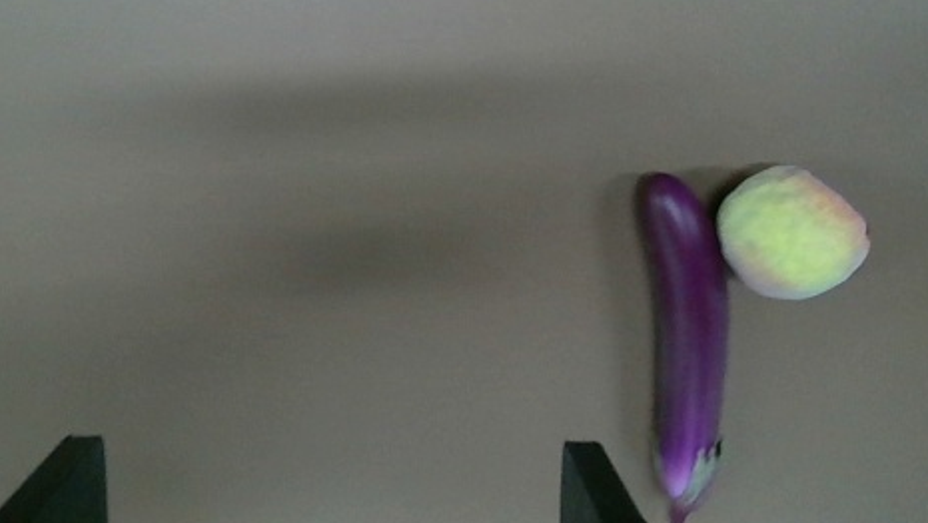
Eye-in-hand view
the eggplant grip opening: 1.6 inches
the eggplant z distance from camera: 17.3 inches
